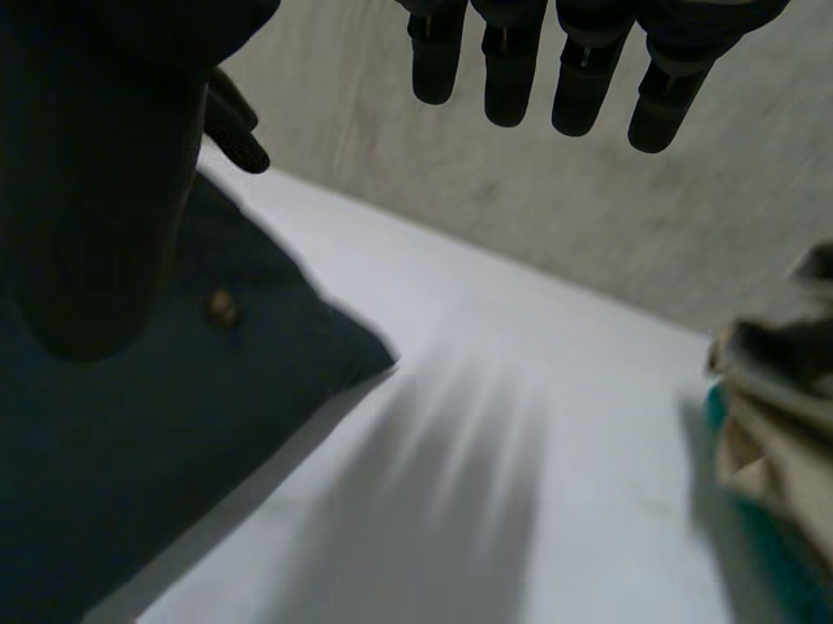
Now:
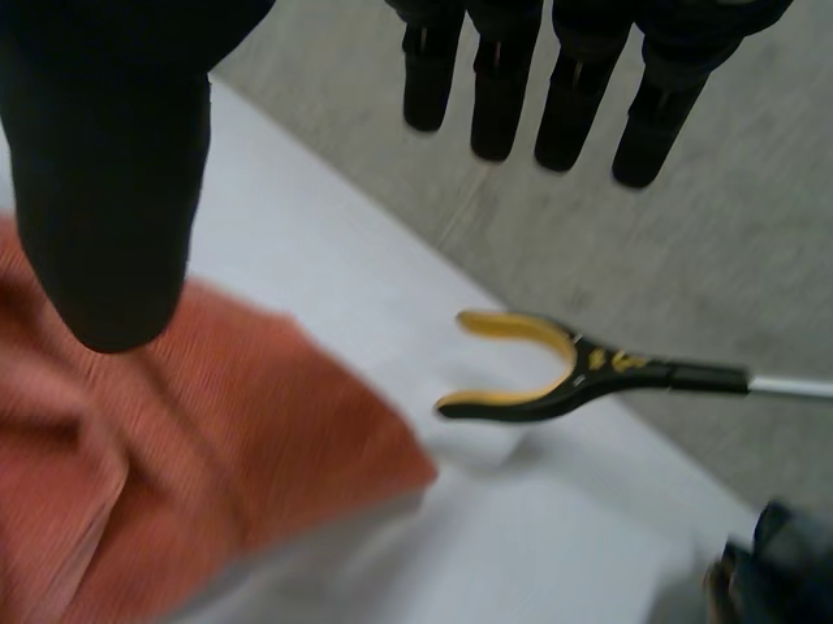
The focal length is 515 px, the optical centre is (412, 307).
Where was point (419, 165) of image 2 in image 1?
[287, 106]
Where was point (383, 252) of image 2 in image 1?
[273, 199]
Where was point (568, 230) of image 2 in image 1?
[456, 123]
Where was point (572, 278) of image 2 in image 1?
[475, 171]
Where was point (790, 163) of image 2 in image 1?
out of view
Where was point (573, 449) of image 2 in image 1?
[525, 323]
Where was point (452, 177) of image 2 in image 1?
[324, 107]
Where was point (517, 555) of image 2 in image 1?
[497, 421]
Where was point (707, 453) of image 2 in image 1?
[653, 300]
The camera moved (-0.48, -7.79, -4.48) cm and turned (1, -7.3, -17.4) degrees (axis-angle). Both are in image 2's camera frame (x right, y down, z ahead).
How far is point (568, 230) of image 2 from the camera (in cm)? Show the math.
Same point in image 1: (456, 123)
Lens distortion: small
With the camera's turn undone = (456, 123) rotated by (-1, 7.3, 17.4) degrees = (575, 160)
Disparity in y = 160 - 230 = -70 px
Pixels from centre = 160 - 307 = -147 px
Depth = (focal length * move down - pixels from centre * move ahead) / disparity = (515 * (-7.79) - (-147) * (-4.48)) / (-70) = (-4011.85 - 658.56) / (-70) = -4670.41 / (-70) = 66.7 cm
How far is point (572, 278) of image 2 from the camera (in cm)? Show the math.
Same point in image 1: (475, 171)
Lens distortion: small
With the camera's turn undone = (475, 171) rotated by (-1, 7.3, 17.4) degrees = (579, 212)
Disparity in y = 212 - 278 = -66 px
Pixels from centre = 212 - 307 = -95 px
Depth = (focal length * move down - pixels from centre * move ahead) / disparity = (515 * (-7.79) - (-95) * (-4.48)) / (-66) = (-4011.85 - 425.6) / (-66) = -4437.45 / (-66) = 67.2 cm
